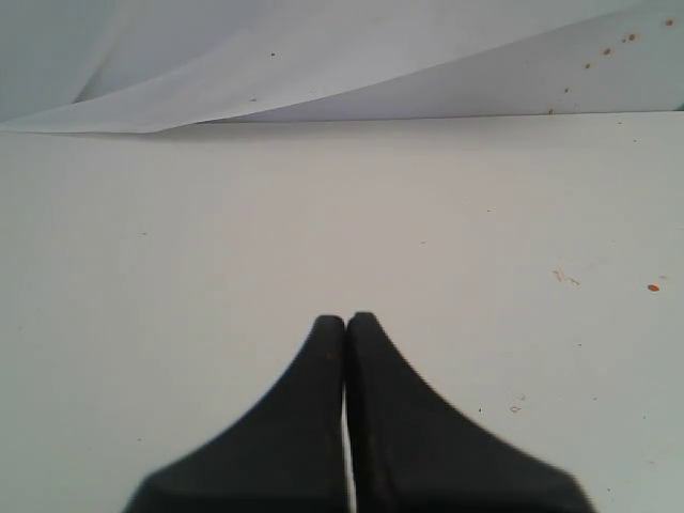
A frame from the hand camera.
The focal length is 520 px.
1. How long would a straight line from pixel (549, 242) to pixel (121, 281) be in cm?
34.7 centimeters
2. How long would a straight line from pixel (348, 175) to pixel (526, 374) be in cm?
28.7 centimeters
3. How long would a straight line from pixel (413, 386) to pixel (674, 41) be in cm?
67.0 centimeters
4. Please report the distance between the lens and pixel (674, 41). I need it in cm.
59.6 centimeters
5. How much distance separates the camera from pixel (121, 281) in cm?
41.7 centimeters
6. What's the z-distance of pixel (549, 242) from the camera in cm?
43.6 centimeters
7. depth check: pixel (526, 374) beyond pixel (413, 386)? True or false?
True
